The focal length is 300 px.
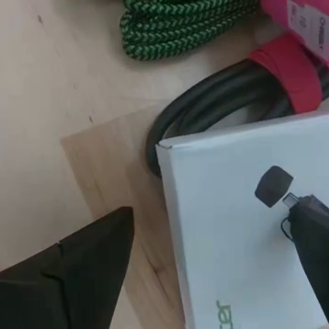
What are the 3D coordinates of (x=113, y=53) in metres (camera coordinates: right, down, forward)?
(-0.015, -0.034, 0.092)

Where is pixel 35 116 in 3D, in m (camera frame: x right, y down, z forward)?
(-0.036, -0.014, 0.087)

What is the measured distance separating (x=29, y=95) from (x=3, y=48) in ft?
0.05

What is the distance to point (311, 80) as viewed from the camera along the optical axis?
9.8 cm

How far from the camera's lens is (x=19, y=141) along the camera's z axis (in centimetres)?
8.6

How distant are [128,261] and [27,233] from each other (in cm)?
3.1

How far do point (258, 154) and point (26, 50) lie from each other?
72 millimetres

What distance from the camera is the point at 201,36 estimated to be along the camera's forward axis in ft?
0.31

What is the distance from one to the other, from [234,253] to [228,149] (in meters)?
0.03

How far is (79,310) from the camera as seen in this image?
2.65 inches

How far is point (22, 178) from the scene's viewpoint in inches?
3.42

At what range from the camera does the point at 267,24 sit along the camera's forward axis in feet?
0.34

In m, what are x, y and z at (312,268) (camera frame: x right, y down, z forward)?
(0.045, 0.032, 0.087)

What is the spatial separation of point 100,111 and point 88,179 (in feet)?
0.07

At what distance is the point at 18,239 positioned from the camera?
8.7 centimetres

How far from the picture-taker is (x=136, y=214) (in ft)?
0.31

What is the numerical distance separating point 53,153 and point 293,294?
90 millimetres

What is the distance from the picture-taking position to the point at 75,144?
0.295ft
